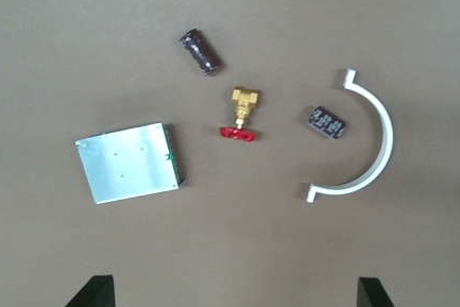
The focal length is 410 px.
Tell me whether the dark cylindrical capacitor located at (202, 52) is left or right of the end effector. left
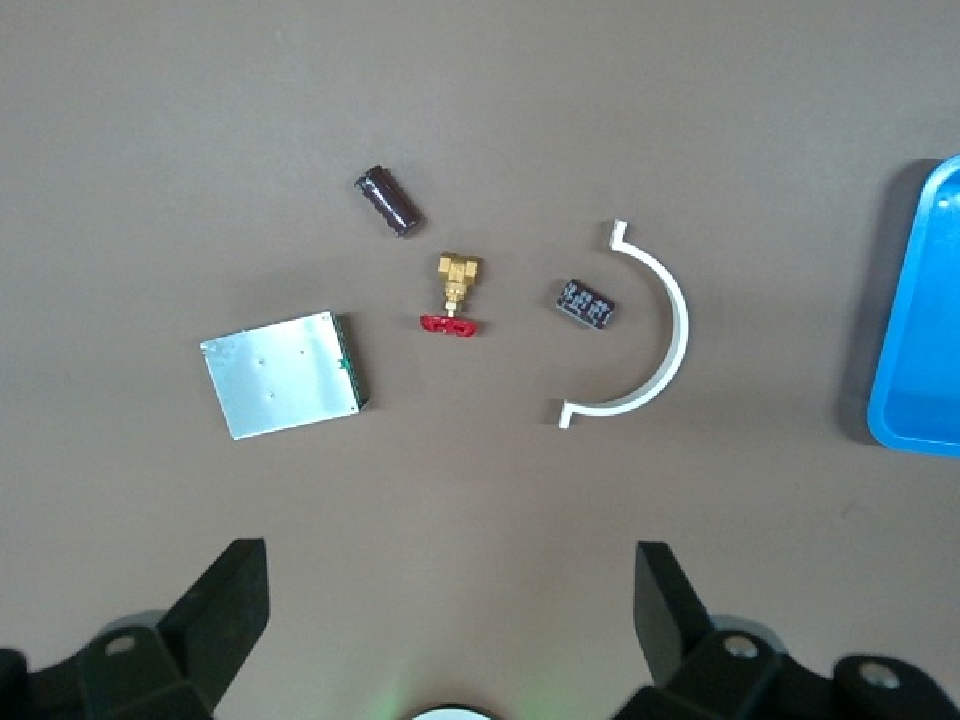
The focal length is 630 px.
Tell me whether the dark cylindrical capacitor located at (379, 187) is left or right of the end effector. left
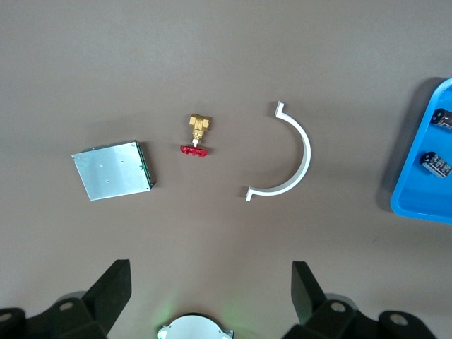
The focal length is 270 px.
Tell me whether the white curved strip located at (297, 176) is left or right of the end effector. right
